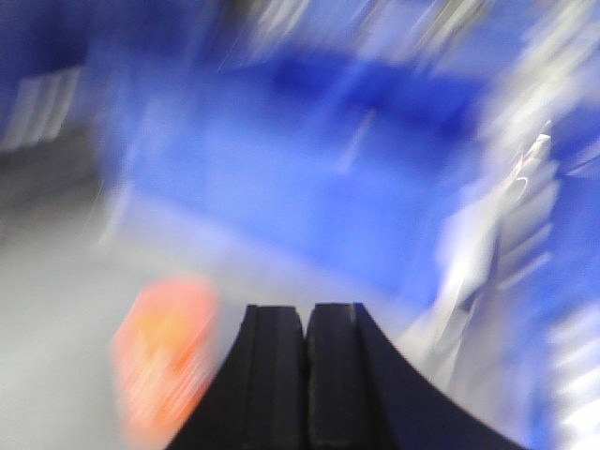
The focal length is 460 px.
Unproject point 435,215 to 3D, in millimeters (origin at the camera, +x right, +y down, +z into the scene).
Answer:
(110, 4, 373)

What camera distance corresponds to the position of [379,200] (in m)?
0.388

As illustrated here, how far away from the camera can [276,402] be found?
8.0 cm

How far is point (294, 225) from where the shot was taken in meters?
0.442

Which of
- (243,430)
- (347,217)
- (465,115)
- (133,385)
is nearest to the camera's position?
(243,430)

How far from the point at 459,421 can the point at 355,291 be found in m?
0.377

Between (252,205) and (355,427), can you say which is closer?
(355,427)

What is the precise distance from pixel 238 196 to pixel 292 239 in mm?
69

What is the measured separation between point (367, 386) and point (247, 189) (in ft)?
1.226

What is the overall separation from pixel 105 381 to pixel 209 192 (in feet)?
0.714

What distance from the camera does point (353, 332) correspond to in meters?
0.100

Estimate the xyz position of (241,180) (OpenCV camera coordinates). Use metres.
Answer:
(-0.056, -0.028, 0.447)

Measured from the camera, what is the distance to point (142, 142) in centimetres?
48.7

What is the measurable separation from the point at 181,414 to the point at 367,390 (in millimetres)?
279

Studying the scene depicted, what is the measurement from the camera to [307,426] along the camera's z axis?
2.99 inches

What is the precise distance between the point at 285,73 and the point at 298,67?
0.025 meters

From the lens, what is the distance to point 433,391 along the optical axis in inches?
3.12

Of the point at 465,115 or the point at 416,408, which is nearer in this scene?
the point at 416,408

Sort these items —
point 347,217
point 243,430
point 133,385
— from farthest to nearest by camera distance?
point 347,217 → point 133,385 → point 243,430

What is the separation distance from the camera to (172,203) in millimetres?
502

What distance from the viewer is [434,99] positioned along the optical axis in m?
0.775

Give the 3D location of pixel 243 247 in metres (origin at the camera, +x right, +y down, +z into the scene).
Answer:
(-0.057, 0.039, 0.471)

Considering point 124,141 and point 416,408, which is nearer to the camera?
point 416,408
